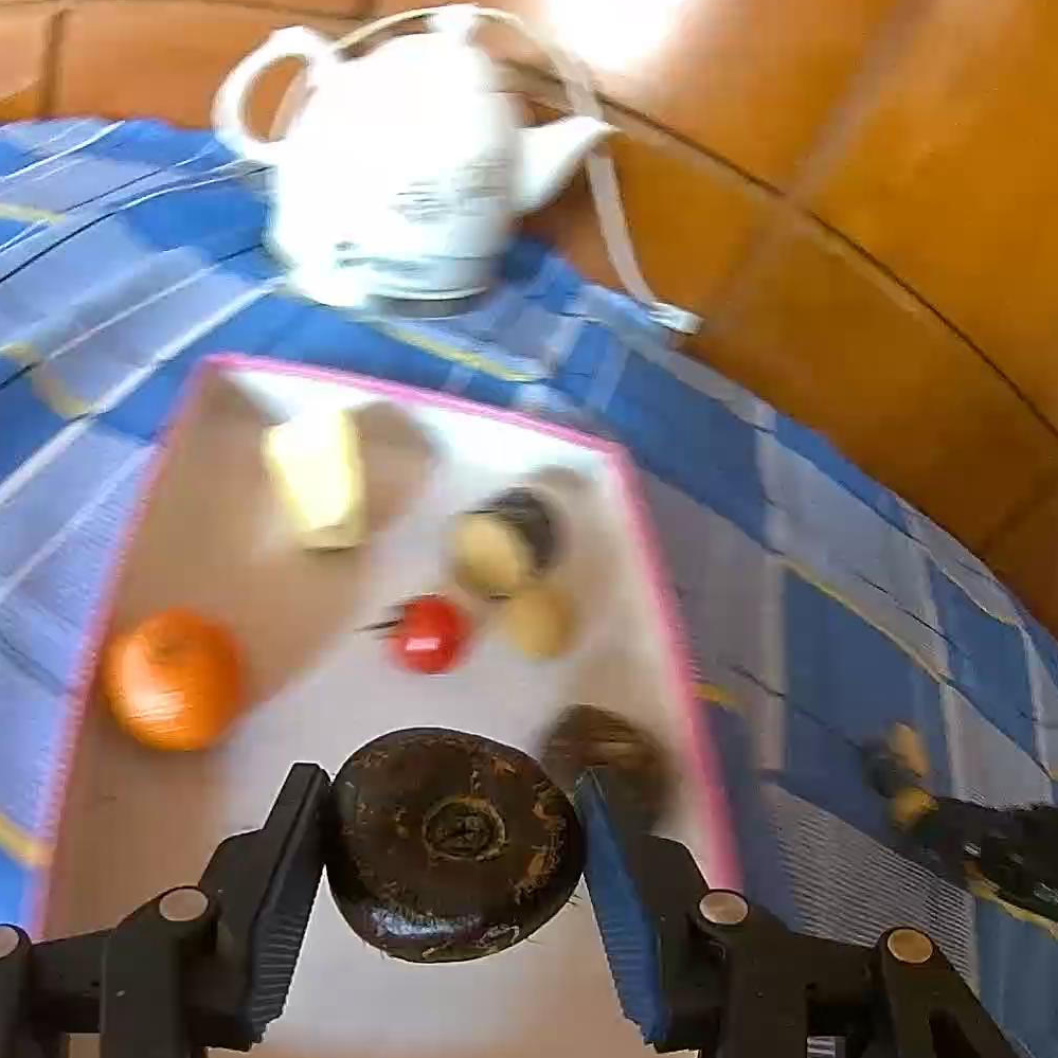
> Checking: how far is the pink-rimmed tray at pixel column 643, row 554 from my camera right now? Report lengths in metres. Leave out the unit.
0.253
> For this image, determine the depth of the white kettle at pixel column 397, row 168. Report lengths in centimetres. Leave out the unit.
29.3
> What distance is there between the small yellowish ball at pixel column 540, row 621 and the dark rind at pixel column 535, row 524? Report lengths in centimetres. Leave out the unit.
3.5
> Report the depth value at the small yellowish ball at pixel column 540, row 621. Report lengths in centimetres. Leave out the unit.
22.2
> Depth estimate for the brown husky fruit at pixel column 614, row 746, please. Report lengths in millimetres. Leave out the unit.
192
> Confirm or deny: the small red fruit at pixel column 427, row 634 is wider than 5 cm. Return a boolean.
False
